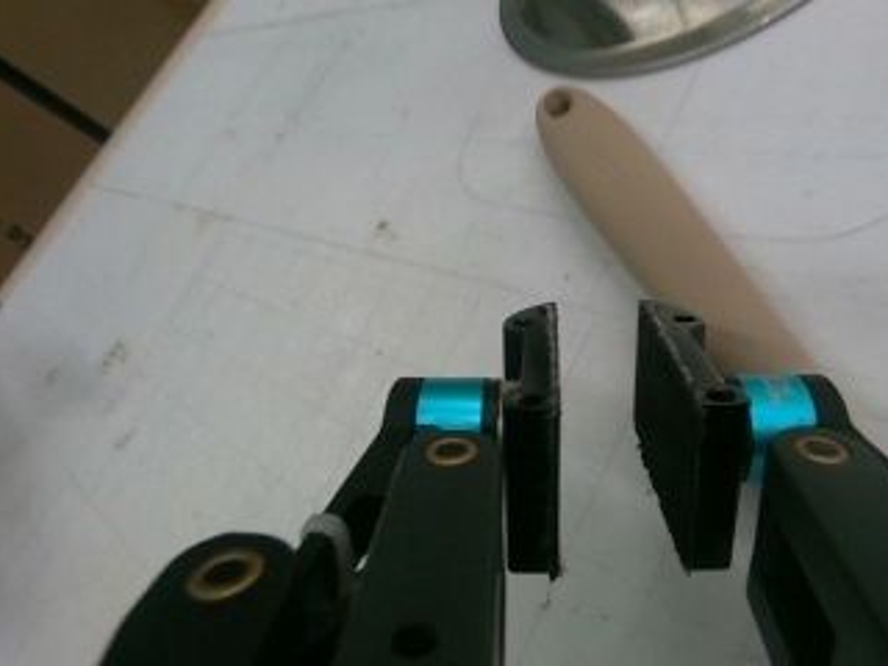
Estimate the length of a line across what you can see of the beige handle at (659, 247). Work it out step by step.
True size ≈ 2.1 cm
Edge pixels: (630, 271), (700, 216)
Apparent size = √((700 - 630)² + (271 - 216)²) = 89 px
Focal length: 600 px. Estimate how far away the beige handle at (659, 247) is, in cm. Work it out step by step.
Distance = focal length × true size / apparent size = 600 × 2.1 / 89 = 14.2 cm
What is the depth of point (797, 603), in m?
0.07
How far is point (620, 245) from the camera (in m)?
0.15
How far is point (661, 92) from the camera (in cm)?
17.2
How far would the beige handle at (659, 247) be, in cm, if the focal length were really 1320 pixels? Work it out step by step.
Distance = focal length × true size / apparent size = 1320 × 2.1 / 89 = 31.1 cm
